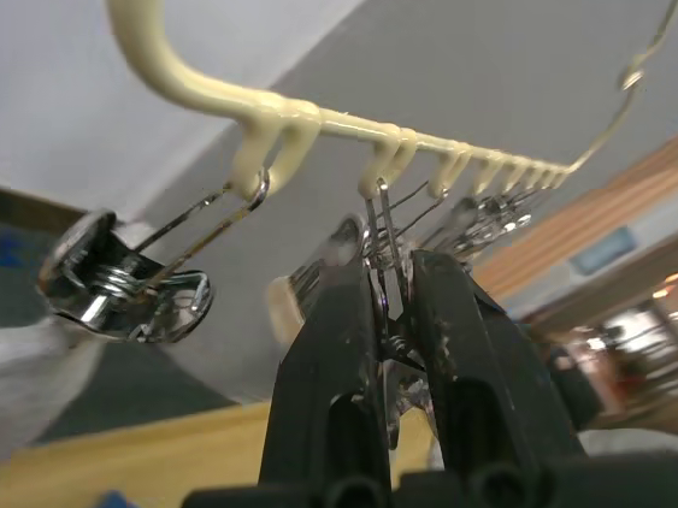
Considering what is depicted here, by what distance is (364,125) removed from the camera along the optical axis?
112 millimetres

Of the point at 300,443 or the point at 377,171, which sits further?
the point at 377,171

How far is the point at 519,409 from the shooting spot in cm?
6.4

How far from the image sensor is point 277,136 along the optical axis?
0.302ft

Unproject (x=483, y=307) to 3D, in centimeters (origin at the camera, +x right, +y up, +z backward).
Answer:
(2.4, -0.9, -7.9)

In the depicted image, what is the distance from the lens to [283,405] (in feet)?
0.222

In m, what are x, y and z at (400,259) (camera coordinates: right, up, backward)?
(0.014, -0.001, -0.111)

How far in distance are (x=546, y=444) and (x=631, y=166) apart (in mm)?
476

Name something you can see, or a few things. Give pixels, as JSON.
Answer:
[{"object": "metal clip", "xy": [388, 273]}]

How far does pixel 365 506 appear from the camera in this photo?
2.22 inches

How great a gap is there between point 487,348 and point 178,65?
2.58 inches

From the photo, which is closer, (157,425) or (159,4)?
(159,4)

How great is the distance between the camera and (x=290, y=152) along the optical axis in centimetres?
9.5

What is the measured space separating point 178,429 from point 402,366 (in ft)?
0.901

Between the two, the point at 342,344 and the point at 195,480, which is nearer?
the point at 342,344

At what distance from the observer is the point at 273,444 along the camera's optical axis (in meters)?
0.066

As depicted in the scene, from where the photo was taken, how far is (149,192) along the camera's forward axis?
107.5cm
